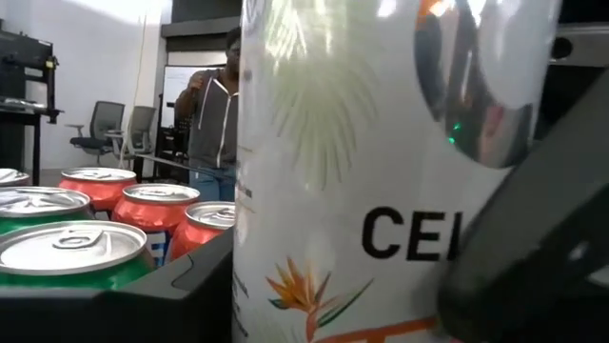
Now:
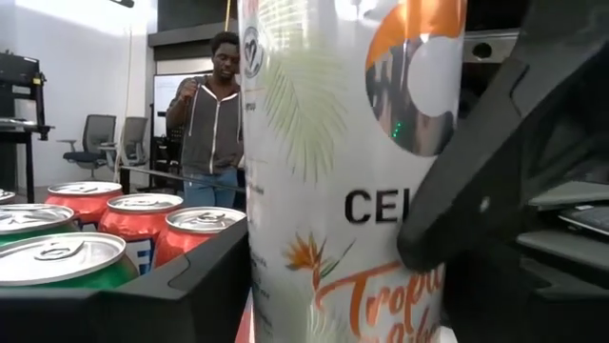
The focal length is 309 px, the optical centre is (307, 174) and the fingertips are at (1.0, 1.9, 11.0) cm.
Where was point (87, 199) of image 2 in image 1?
[100, 186]
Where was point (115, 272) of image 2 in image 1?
[136, 267]
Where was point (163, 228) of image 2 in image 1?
[181, 221]
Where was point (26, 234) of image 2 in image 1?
[43, 219]
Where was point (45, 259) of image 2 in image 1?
[63, 248]
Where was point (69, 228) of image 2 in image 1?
[86, 215]
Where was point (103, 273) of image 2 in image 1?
[124, 267]
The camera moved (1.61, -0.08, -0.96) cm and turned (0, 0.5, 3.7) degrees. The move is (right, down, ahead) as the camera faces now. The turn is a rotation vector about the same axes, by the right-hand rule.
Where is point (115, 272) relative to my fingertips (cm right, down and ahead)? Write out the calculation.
Same point in image 1: (136, 267)
Lens distortion: small
Corrected for the turn = (136, 267) rotated by (0, -0.5, -3.7) degrees = (139, 278)
Disparity in x = 139 - 115 = 24 px
Pixels from centre = 139 - 307 = -168 px
Depth = (focal length · move right - pixels from centre · move ahead) / disparity = (309 · 1.61 - (-168) · (-0.96)) / 24 = (497.49 - 161.28) / 24 = 336.21 / 24 = 14.0 cm
Right of the camera = (x - centre x) · depth / focal length = (115 - 307) · 14.0 / 309 = -8.7 cm
Down from the camera = (y - centre y) · depth / focal length = (272 - 174) · 14.0 / 309 = 4.4 cm
From the fingertips = (right, down, depth) - fingertips = (-8.7, 4.4, 14.0) - (1.0, 1.9, 11.0) = (-9.7, 2.5, 3.0) cm
Would closing now pinch that exact spot? no
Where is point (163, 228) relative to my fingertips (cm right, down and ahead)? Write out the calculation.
Same point in image 1: (181, 221)
Lens distortion: small
Corrected for the turn = (181, 221) rotated by (0, -0.5, -3.7) degrees = (181, 229)
Disparity in x = 181 - 163 = 18 px
Pixels from centre = 181 - 307 = -126 px
Depth = (focal length · move right - pixels from centre · move ahead) / disparity = (309 · 1.61 - (-126) · (-0.96)) / 18 = (497.49 - 120.96) / 18 = 376.53 / 18 = 20.9 cm
Right of the camera = (x - centre x) · depth / focal length = (163 - 307) · 20.9 / 309 = -9.7 cm
Down from the camera = (y - centre y) · depth / focal length = (228 - 174) · 20.9 / 309 = 3.7 cm
From the fingertips = (right, down, depth) - fingertips = (-9.7, 3.7, 20.9) - (1.0, 1.9, 11.0) = (-10.7, 1.8, 9.9) cm
Would closing now pinch that exact spot? no
